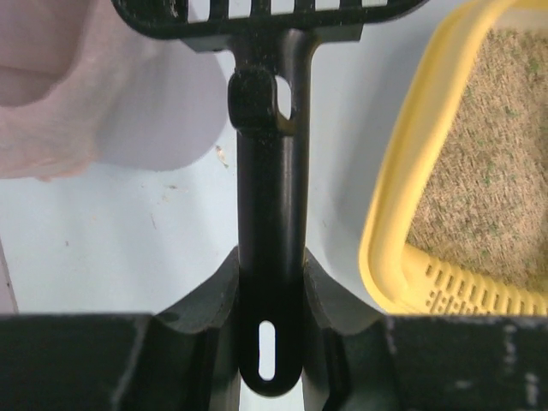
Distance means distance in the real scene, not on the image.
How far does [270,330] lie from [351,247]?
34.8 centimetres

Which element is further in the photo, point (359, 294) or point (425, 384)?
point (359, 294)

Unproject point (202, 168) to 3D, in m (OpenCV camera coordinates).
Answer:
(-0.105, -0.056, 0.470)

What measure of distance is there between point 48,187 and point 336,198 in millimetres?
433

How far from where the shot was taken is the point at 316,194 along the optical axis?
1.459 feet

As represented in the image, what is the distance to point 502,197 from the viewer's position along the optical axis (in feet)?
1.258

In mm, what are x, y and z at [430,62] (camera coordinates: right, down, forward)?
(159, -151, 345)

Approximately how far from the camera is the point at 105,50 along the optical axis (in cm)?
18.4

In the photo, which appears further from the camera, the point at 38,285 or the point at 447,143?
the point at 38,285

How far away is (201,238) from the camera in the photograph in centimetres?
46.6

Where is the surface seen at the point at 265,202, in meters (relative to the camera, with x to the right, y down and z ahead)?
(-0.003, -0.002, 0.096)

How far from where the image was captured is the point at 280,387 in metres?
0.104

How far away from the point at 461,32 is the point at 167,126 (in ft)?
0.947

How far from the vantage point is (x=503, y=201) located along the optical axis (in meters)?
0.383

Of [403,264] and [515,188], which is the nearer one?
[403,264]

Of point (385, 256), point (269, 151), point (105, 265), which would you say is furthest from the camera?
point (105, 265)

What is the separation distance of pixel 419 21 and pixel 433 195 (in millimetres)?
232

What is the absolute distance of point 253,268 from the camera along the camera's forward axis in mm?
101

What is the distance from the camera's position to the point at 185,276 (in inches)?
18.41

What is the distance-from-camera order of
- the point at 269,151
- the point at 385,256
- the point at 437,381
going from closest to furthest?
the point at 437,381, the point at 269,151, the point at 385,256

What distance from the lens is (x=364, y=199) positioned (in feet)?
1.432

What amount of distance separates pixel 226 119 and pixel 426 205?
28.6cm

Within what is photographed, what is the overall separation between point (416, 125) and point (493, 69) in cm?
14.8
